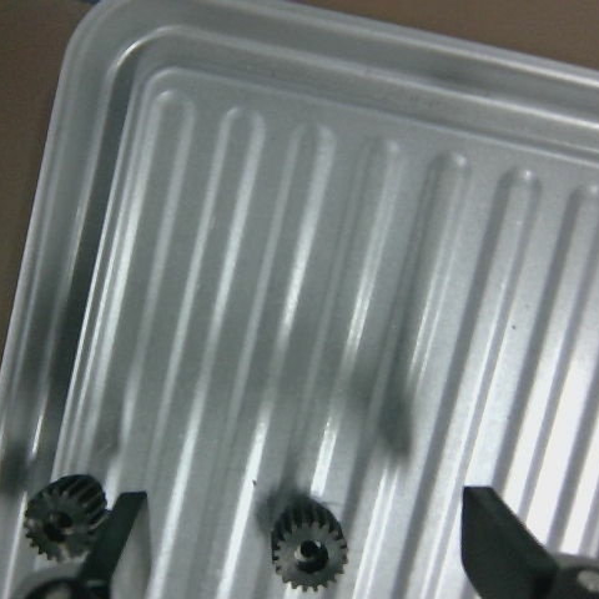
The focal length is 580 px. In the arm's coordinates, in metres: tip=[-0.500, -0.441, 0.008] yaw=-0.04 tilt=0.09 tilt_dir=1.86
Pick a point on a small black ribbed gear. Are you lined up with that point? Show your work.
Small black ribbed gear: at (64, 514)
Going straight down, the gripper lands at: (302, 507)
Gap right in the picture ≈ -0.067 m
Gap up in the picture ≈ 0.000 m
Picture right, in the arm's axes = (cos(yaw), sin(yaw)) = (cos(-0.04), sin(-0.04)) = (0.999, -0.040)
Picture up, in the arm's axes = (-sin(yaw), cos(yaw)) = (0.040, 0.999)
Move = gap right × picture right + gap up × picture up = -0.067 × (0.999, -0.040) + 0.000 × (0.040, 0.999) = (-0.067, 0.003) m
Goal = tip + move = (-0.500, -0.441) + (-0.067, 0.003) = (-0.567, -0.438) m
Length of the move = √((-0.067)² + 0.003²) = 0.067 m
Lined up (within 0.02 m)? 0.067 ≥ 0.02, so no
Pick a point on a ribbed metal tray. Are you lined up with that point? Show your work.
Ribbed metal tray: at (338, 256)
Going straight down, the gripper lands at: (302, 507)
Gap right in the picture ≈ 0.011 m
Gap up in the picture ≈ 0.072 m
Picture right, in the arm's axes = (cos(yaw), sin(yaw)) = (cos(-0.04), sin(-0.04)) = (0.999, -0.040)
Picture up, in the arm's axes = (-sin(yaw), cos(yaw)) = (0.040, 0.999)
Move = gap right × picture right + gap up × picture up = 0.011 × (0.999, -0.040) + 0.072 × (0.040, 0.999) = (0.014, 0.071) m
Goal = tip + move = (-0.500, -0.441) + (0.014, 0.071) = (-0.486, -0.370) m
Length of the move = √(0.014² + 0.071²) = 0.072 m
Lined up (within 0.02 m)? 0.072 ≥ 0.02, so no
